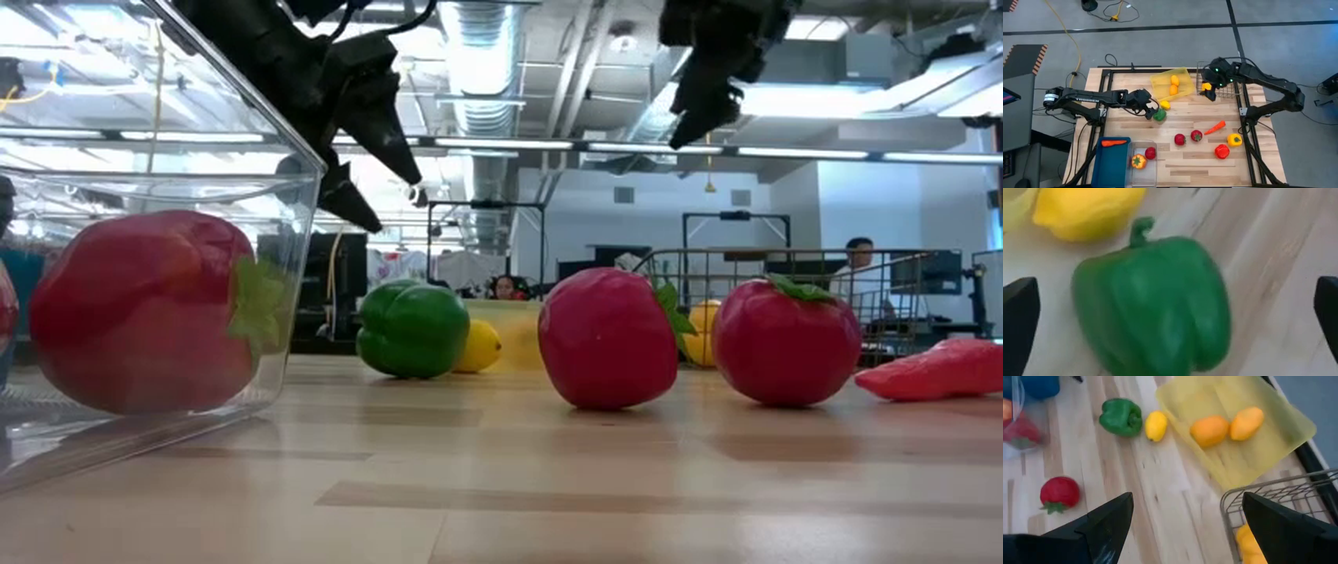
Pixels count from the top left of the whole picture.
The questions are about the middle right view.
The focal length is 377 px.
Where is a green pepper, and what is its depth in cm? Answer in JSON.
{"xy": [1151, 308], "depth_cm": 17.3}
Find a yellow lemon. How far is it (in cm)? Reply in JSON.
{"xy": [1090, 199], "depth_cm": 21.2}
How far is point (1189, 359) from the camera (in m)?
0.183
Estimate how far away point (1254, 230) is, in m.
0.288
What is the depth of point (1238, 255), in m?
0.277
